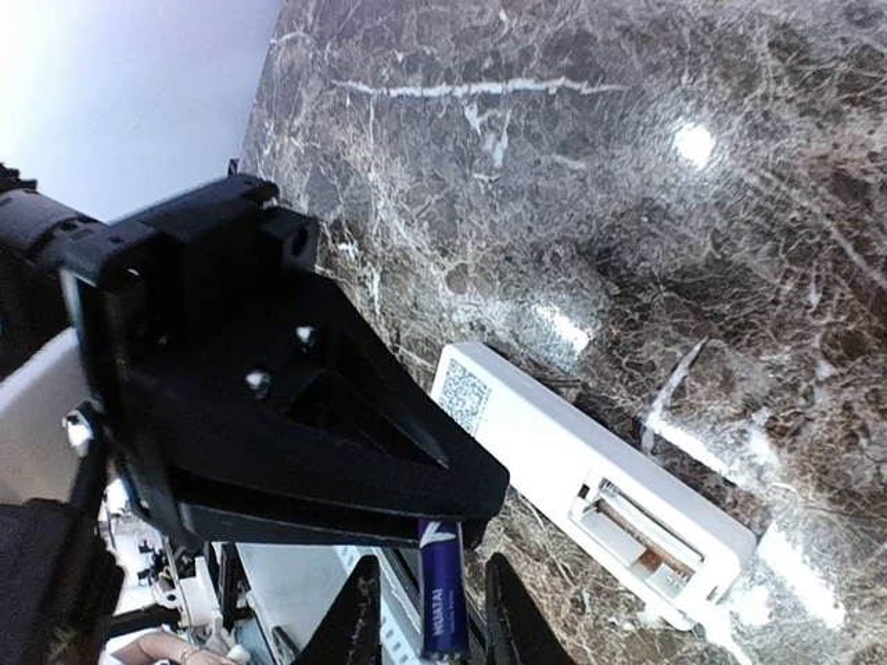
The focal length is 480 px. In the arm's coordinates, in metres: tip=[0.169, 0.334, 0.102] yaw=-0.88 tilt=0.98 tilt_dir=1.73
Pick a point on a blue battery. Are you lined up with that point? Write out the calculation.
Blue battery: at (445, 613)
Spot straight below the gripper: (432, 574)
Gap right in the image: about 0.008 m
Gap up in the image: about -0.006 m
Image right, in the arm's axes = (cos(yaw), sin(yaw)) = (cos(-0.88), sin(-0.88)) = (0.637, -0.771)
Image up, in the arm's axes = (-sin(yaw), cos(yaw)) = (0.771, 0.637)
Move = gap right * image right + gap up * image up = 0.008 * (0.637, -0.771) + (-0.006) * (0.771, 0.637) = (0.000, -0.010) m
Target = tip + move = (0.169, 0.334) + (0.000, -0.010) = (0.169, 0.324) m
Distance to move = sqrt(0.000^2 + (-0.010)^2) = 0.010 m
Lined up (within 0.02 m)? 0.010 < 0.02, so yes
